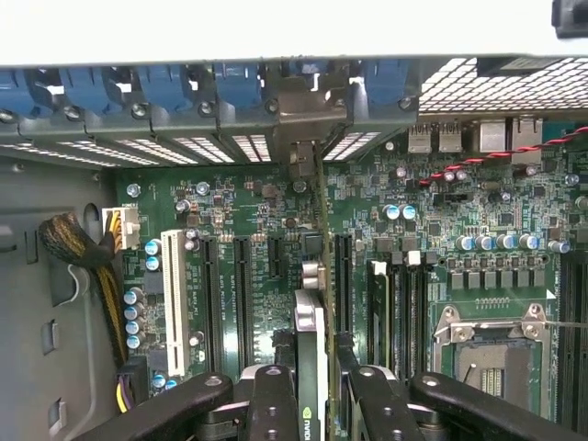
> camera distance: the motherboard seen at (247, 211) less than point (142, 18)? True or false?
false
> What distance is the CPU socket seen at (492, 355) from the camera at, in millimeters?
229 mm
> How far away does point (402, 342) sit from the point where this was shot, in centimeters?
22.7 cm
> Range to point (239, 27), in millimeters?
69 mm
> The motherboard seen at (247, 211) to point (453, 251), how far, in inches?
5.1 in
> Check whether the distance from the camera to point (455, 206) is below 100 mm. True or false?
false
